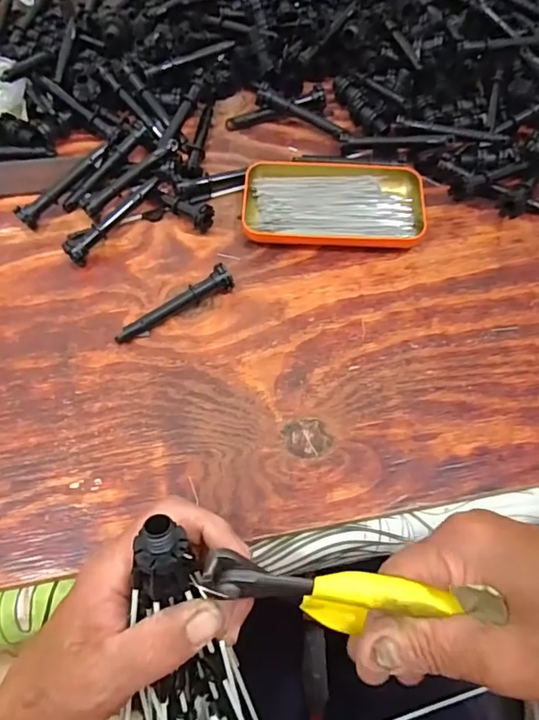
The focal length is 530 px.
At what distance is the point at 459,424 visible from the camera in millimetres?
362

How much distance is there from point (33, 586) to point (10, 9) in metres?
0.573

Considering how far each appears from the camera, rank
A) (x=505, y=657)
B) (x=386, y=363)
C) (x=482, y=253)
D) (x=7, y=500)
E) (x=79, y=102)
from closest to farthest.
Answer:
(x=505, y=657) → (x=7, y=500) → (x=386, y=363) → (x=482, y=253) → (x=79, y=102)

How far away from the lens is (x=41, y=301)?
1.321 ft

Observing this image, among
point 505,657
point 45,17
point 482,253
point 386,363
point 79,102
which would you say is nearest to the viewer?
point 505,657

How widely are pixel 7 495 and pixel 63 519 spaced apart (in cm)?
4.1

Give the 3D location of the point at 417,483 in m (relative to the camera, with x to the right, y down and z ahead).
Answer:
(0.096, 0.080, 0.343)

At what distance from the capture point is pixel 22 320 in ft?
1.300

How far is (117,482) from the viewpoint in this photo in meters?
0.341

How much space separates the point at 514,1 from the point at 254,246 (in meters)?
0.383

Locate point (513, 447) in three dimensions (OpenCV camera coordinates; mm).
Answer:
(163, 58, 354)

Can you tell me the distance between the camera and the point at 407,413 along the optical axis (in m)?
0.363

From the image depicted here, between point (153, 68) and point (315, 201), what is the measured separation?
198mm

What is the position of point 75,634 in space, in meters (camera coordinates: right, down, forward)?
(-0.090, 0.127, 0.246)

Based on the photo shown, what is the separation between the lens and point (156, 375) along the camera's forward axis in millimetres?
375

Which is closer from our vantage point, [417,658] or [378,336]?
[417,658]

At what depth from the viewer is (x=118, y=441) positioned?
354 mm

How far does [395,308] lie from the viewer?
40.4cm

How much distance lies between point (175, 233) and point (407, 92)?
10.27 inches

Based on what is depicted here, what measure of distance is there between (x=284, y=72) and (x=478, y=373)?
33.5cm

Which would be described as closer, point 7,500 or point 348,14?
point 7,500

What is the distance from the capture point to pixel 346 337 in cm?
39.0

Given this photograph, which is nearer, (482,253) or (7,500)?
(7,500)
